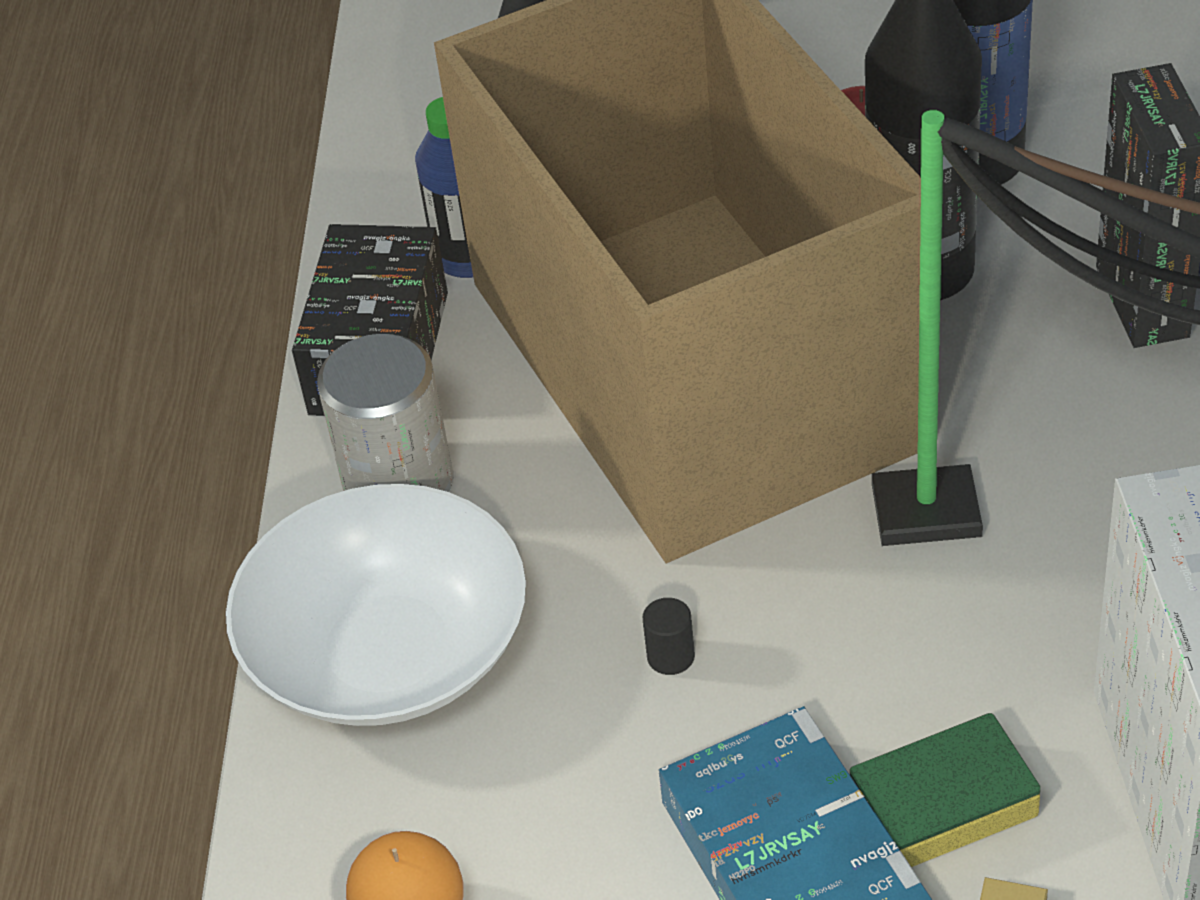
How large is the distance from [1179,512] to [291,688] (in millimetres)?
549

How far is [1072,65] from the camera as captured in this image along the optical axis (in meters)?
1.90

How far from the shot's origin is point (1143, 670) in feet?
4.50

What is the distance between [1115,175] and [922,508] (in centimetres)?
26.6

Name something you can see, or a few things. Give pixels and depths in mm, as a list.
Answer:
- bowl (376, 604): 1601 mm
- box (369, 295): 1705 mm

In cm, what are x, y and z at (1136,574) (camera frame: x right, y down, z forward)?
(29.0, 6.7, 135.4)

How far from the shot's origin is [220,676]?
8.126 ft

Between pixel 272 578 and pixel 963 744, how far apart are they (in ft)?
1.47

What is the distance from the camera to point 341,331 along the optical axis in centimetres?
168.3

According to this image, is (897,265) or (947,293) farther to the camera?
(947,293)

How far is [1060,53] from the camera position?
191.5cm

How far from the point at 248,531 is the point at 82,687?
9.55 inches

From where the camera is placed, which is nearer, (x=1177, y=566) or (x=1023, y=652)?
(x=1177, y=566)

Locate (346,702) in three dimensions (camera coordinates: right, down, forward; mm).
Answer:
(-156, 156, 1548)

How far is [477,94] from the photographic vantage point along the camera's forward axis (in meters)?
1.60

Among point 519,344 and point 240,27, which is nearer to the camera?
point 519,344

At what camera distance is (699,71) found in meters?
1.75

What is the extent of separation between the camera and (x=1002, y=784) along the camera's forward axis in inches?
56.64
